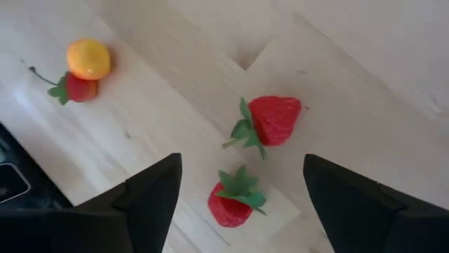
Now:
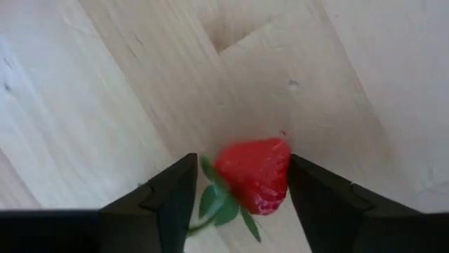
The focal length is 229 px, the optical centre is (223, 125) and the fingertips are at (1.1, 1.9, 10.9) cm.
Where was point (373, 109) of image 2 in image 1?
[372, 74]
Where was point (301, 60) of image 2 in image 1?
[301, 55]
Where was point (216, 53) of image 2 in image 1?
[244, 71]
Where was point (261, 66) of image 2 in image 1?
[275, 68]
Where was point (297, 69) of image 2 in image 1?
[301, 63]
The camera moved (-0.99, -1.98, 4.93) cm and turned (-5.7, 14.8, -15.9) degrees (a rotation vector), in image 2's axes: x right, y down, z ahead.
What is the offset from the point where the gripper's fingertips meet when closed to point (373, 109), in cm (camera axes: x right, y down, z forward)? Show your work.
Same point in image 1: (372, 74)
Lens distortion: small
Without the rotation = (372, 74) rotated by (5.7, -14.8, 15.9) degrees = (311, 89)
Parallax in x = 311 - 373 = -62 px
Pixels from centre = 311 - 223 = 88 px
Depth = (focal length · move right - pixels from centre · move ahead) / parallax = (229 · (-0.99) - 88 · 4.93) / (-62) = (-226.71 - 433.84) / (-62) = -660.55 / (-62) = 10.7 cm
Right of the camera = (x - centre x) · depth / focal length = (373 - 223) · 10.7 / 229 = 7.0 cm
Down from the camera = (y - centre y) · depth / focal length = (109 - 125) · 10.7 / 229 = -0.7 cm
Offset = (right, down, depth) - fingertips = (7.0, -0.7, 10.7) - (1.1, 1.9, 10.9) = (5.9, -2.6, -0.2) cm
If I closed now, would that point be between the fingertips? no
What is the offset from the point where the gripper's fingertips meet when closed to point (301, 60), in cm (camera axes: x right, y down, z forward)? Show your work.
Same point in image 1: (301, 55)
Lens distortion: small
Without the rotation = (301, 55) rotated by (5.7, -14.8, 15.9) degrees = (260, 50)
Parallax in x = 260 - 301 = -41 px
Pixels from centre = 260 - 223 = 37 px
Depth = (focal length · move right - pixels from centre · move ahead) / parallax = (229 · (-0.99) - 37 · 4.93) / (-41) = (-226.71 - 182.41) / (-41) = -409.12 / (-41) = 10.0 cm
Right of the camera = (x - centre x) · depth / focal length = (301 - 223) · 10.0 / 229 = 3.4 cm
Down from the camera = (y - centre y) · depth / focal length = (60 - 125) · 10.0 / 229 = -2.8 cm
Offset = (right, down, depth) - fingertips = (3.4, -2.8, 10.0) - (1.1, 1.9, 10.9) = (2.3, -4.7, -0.9) cm
If I closed now, would that point be between the fingertips? no
